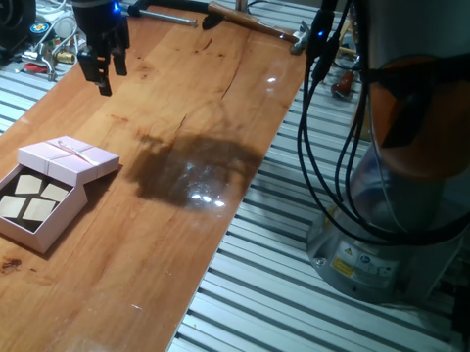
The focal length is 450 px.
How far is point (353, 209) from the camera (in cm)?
68.8
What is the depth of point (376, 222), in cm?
66.5
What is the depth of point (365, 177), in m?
0.683
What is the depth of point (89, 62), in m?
0.734
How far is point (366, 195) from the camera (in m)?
0.675
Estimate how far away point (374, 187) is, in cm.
67.2
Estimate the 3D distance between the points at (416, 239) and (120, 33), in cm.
59.5
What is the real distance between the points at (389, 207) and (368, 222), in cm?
3.6
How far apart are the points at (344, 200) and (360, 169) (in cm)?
5.5
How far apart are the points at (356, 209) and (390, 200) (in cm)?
4.8
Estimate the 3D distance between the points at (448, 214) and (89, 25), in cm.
61.9
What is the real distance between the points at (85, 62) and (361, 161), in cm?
46.7
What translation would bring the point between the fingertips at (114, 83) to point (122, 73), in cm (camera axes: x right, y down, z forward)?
1.5, -2.2, 1.6
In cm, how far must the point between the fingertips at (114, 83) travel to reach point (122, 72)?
3.1
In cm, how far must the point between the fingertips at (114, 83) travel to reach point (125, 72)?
3.3
